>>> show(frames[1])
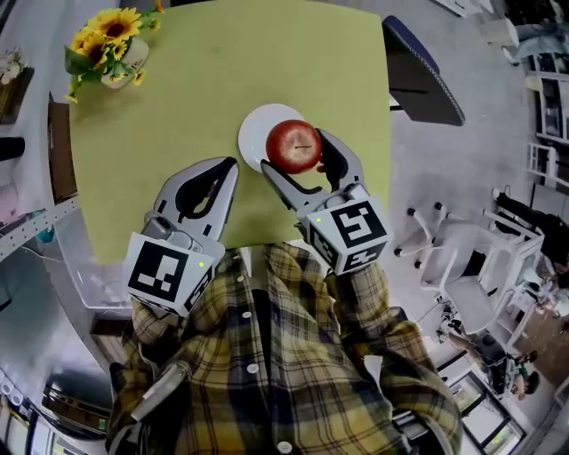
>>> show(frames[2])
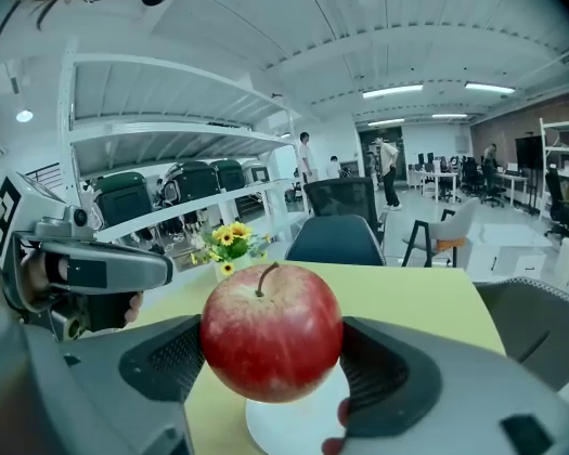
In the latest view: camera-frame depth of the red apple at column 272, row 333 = 54 mm
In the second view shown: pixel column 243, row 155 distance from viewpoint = 1923 mm
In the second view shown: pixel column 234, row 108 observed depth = 1455 mm
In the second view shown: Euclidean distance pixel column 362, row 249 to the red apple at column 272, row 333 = 699 mm
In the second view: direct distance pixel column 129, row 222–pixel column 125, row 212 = 144 mm
